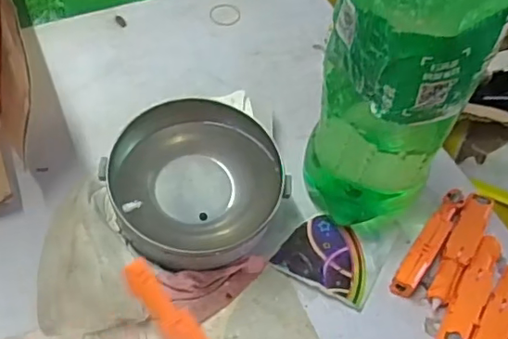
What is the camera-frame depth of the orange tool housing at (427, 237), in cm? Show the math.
Opposite edges: (460, 191), (397, 295)
Real span parallel to the image plane ≈ 10.8 cm
Span in pixels = sqrt((460 - 397)^2 + (295 - 191)^2) = 122 px
Focal length ≈ 560 px
Distance from the camera = focal length * real span / span in pixels = 560 * 10.8 / 122 = 49.6 cm
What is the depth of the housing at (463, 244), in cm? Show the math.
Opposite edges: (482, 198), (435, 306)
Real span parallel to the image plane ≈ 10.3 cm
Span in pixels = sqrt((482 - 435)^2 + (306 - 198)^2) = 118 px
Distance from the camera = focal length * real span / span in pixels = 560 * 10.3 / 118 = 48.9 cm
